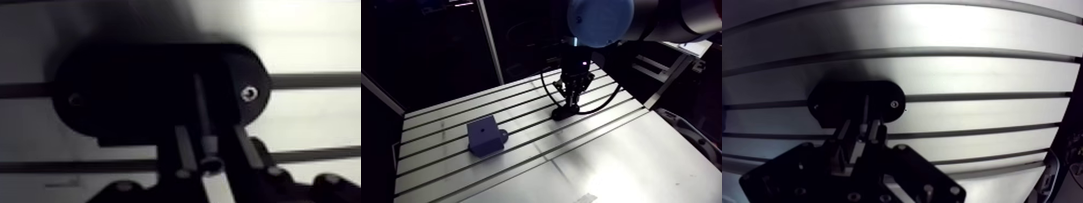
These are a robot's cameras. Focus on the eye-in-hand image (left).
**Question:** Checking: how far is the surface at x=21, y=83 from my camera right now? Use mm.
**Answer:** about 212mm

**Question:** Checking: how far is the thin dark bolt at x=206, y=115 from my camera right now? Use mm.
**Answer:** about 187mm

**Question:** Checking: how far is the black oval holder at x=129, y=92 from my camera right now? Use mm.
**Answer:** about 200mm

